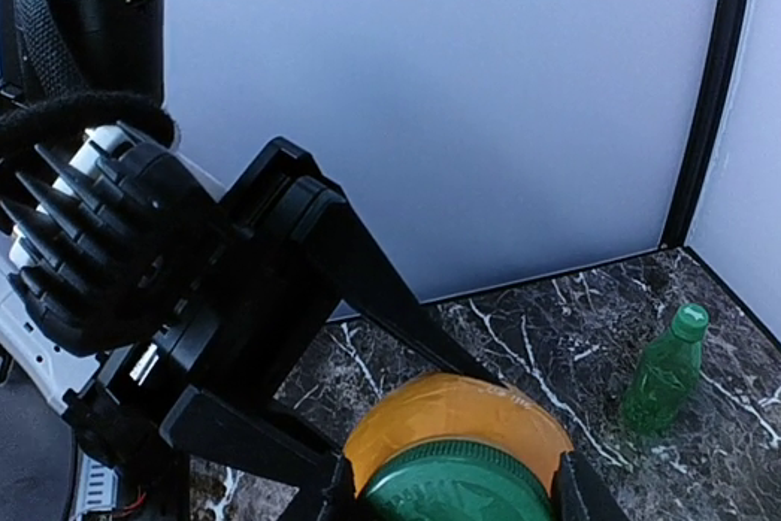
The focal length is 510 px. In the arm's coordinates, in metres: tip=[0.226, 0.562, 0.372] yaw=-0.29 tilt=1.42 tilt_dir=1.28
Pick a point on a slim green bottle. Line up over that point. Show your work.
Slim green bottle: pixel (663, 373)
Going straight down, the gripper lands at: (454, 477)
Gap right in the image ~ 0.196 m
Gap up in the image ~ 0.224 m
Image right, in the arm's axes = (cos(yaw), sin(yaw)) = (cos(-0.29), sin(-0.29)) = (0.958, -0.286)
Image up, in the arm's axes = (-sin(yaw), cos(yaw)) = (0.286, 0.958)
Move = gap right * image right + gap up * image up = 0.196 * (0.958, -0.286) + 0.224 * (0.286, 0.958) = (0.252, 0.159) m
Target = tip + move = (0.226, 0.562) + (0.252, 0.159) = (0.478, 0.721) m
Distance to move = sqrt(0.252**2 + 0.159**2) = 0.298 m
Lined up to begin with (within 0.02 m)? 0.298 >= 0.02, so no
